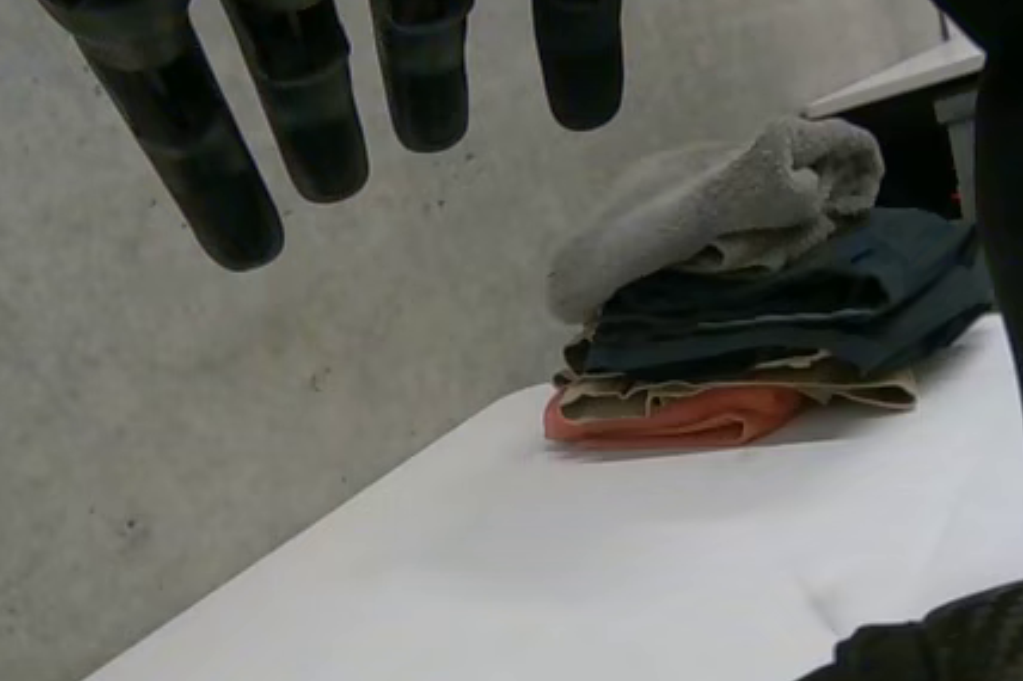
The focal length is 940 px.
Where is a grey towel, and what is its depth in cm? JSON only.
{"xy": [715, 206], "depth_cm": 57.7}
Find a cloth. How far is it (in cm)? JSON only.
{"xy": [737, 414], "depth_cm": 63.9}
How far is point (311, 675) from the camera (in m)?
0.531
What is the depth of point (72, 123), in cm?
66.3
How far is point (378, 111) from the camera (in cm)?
89.1
